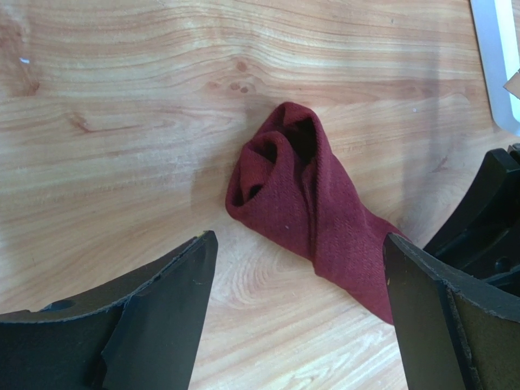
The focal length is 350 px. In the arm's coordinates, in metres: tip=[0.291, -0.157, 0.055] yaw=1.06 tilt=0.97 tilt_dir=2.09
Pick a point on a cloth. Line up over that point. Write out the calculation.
Cloth: pixel (292, 198)
Going straight down, the gripper lands at: (257, 230)
Error right in the picture ≈ 0.016 m
Error up in the picture ≈ 0.016 m
Picture right, in the arm's axes = (cos(yaw), sin(yaw)) = (cos(1.06), sin(1.06)) = (0.489, 0.872)
Picture up, in the arm's axes = (-sin(yaw), cos(yaw)) = (-0.872, 0.489)
Move = error right · picture right + error up · picture up = 0.016 · (0.489, 0.872) + 0.016 · (-0.872, 0.489) = (-0.006, 0.022) m
New position = tip + move = (0.291, -0.157) + (-0.006, 0.022) = (0.285, -0.135) m
Length of the move = √((-0.006)² + 0.022²) = 0.023 m
Already lined up (within 0.02 m)? 0.023 ≥ 0.02, so no
